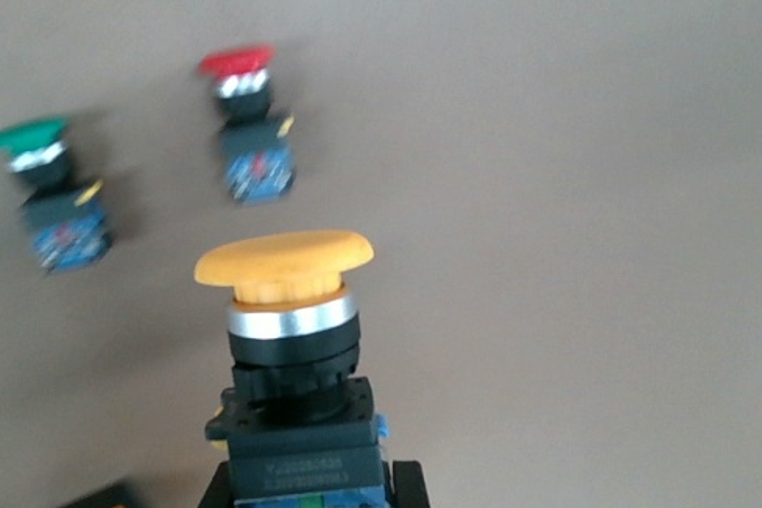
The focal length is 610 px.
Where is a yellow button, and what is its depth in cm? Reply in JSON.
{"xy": [281, 268], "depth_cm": 13.5}
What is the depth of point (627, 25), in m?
0.352
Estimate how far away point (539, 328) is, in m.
0.424
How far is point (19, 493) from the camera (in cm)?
42.2
